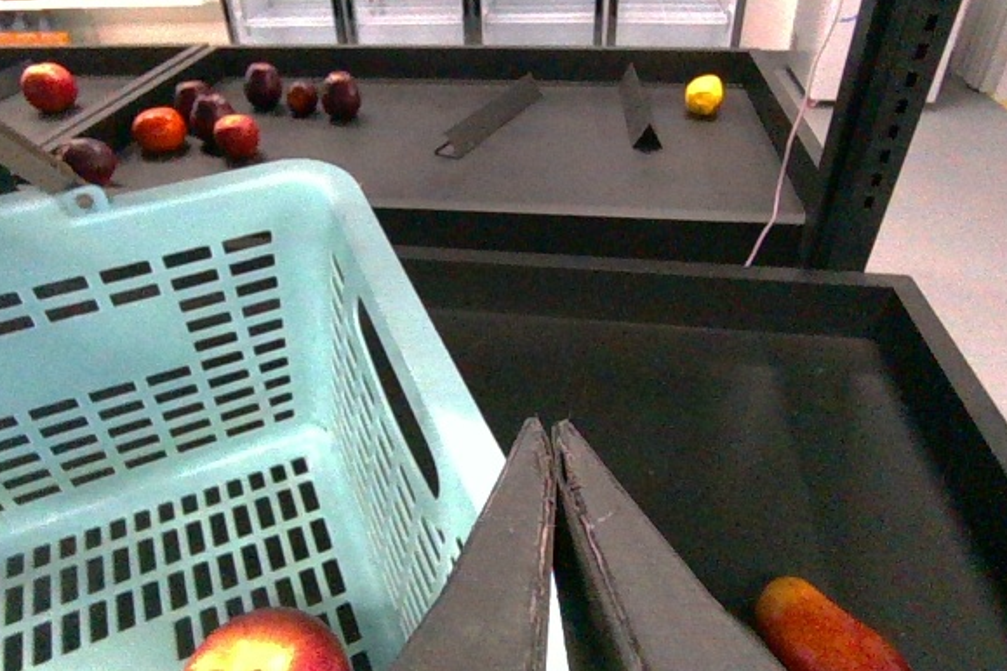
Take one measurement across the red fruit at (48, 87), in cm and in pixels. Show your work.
Physical size ≈ 10.8 cm
Edges: (24, 96), (75, 79)
Size in pixels = √((75 - 24)² + (96 - 79)²) = 54 px
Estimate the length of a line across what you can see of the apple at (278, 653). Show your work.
Physical size ≈ 6.6 cm
Edges: (193, 653), (345, 653)
Size in pixels = 345 - 193 = 152 px
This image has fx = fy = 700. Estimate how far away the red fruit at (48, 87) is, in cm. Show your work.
Distance = focal length · physical size / size in pixels = 700 · 10.8 / 54 = 140.0 cm
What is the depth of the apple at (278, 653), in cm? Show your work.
Distance = focal length · physical size / size in pixels = 700 · 6.6 / 152 = 30.4 cm
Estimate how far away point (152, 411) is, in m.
0.394
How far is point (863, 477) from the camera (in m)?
0.612
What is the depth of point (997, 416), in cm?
59.6
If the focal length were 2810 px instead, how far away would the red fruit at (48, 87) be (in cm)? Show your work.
Distance = focal length · physical size / size in pixels = 2810 · 10.8 / 54 = 562.0 cm
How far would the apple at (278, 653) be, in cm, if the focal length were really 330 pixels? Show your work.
Distance = focal length · physical size / size in pixels = 330 · 6.6 / 152 = 14.3 cm
